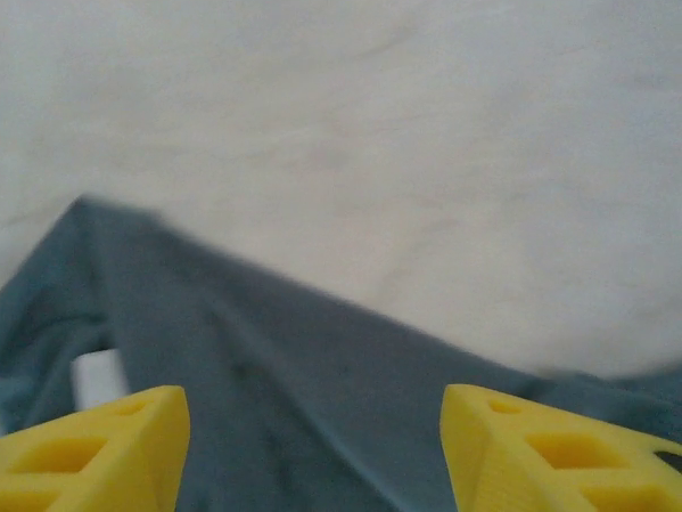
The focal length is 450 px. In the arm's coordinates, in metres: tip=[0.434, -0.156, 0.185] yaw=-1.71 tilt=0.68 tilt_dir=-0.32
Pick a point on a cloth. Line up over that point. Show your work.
Cloth: pixel (313, 392)
Spot straight below the gripper: (274, 368)
Gap right in the image ≈ 0.020 m
Gap up in the image ≈ -0.012 m
Image right, in the arm's axes = (cos(yaw), sin(yaw)) = (cos(-1.71), sin(-1.71)) = (-0.139, -0.990)
Image up, in the arm's axes = (-sin(yaw), cos(yaw)) = (0.990, -0.139)
Move = gap right × image right + gap up × image up = 0.020 × (-0.139, -0.990) + (-0.012) × (0.990, -0.139) = (-0.015, -0.018) m
New position = tip + move = (0.434, -0.156) + (-0.015, -0.018) = (0.419, -0.174) m
Distance to move = √((-0.015)² + (-0.018)²) = 0.023 m
Already lined up (within 0.02 m)? 0.023 ≥ 0.02, so no
